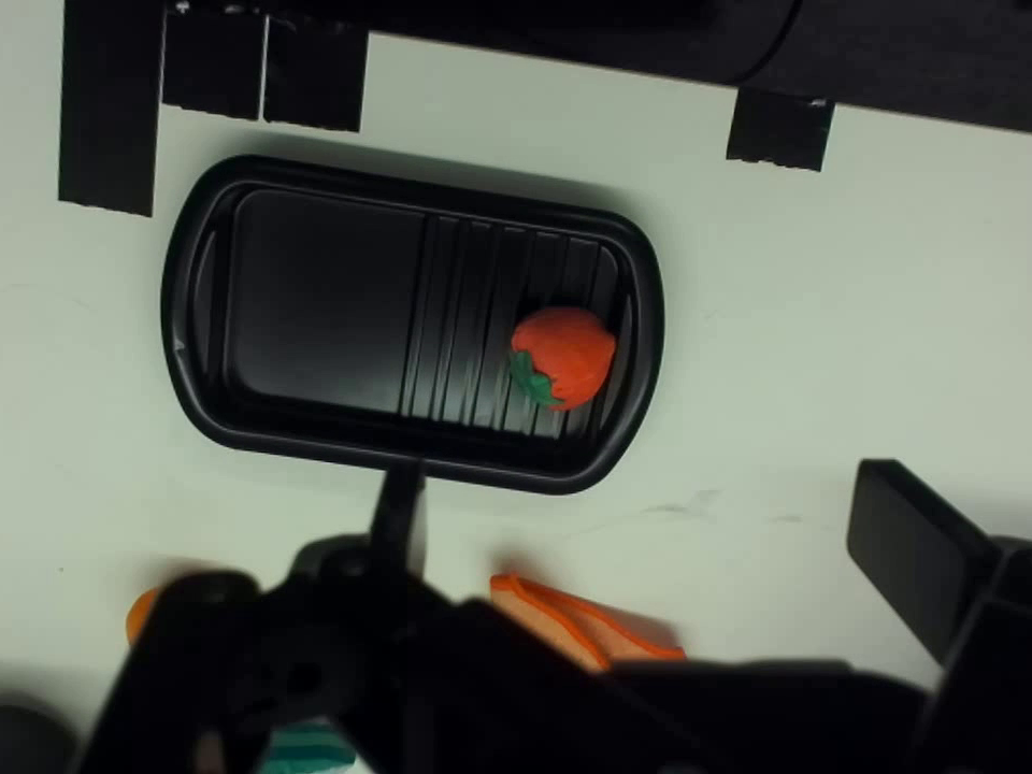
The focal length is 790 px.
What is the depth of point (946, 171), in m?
0.41
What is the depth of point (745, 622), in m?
0.48
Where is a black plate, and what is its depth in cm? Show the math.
Position in the image: (354, 283)
Edges: (163, 288), (656, 367)
Size in pixels = √((656 − 163)² + (367 − 288)²) = 499 px
Real size ≈ 25.5 cm
Distance = focal length × real size ÷ size in pixels = 790 × 25.5 ÷ 499 = 40.4 cm
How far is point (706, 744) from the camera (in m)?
0.08
